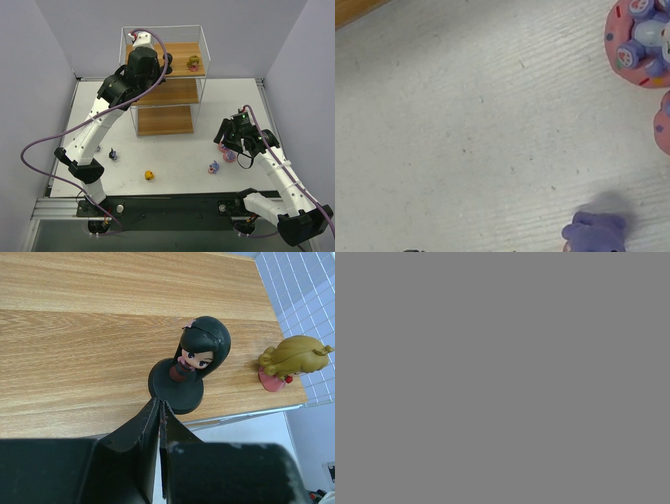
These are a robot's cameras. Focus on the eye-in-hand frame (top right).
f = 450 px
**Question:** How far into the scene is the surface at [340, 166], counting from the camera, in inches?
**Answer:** It's about 14.7 in away.

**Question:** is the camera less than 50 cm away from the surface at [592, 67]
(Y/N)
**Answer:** Y

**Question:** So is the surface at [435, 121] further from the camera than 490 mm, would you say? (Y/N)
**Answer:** N

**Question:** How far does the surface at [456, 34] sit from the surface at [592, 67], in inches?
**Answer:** Roughly 3.9 in in a straight line.

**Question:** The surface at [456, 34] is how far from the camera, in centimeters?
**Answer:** I'd estimate 32.3 cm.

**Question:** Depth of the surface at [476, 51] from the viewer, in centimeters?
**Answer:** That's 32.0 cm.

